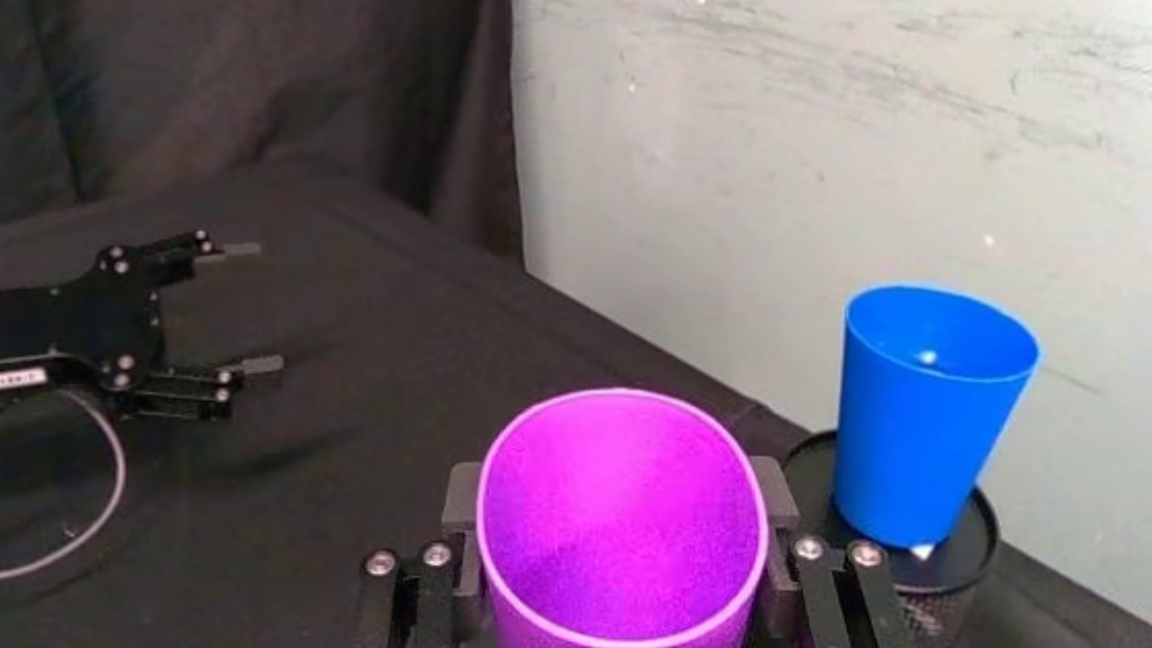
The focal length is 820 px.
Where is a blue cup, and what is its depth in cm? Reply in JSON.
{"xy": [944, 401], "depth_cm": 26.0}
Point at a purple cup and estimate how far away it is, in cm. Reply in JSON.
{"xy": [620, 514], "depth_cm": 16.9}
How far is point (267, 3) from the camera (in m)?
0.818
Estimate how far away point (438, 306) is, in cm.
62.0
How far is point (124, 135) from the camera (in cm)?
79.8
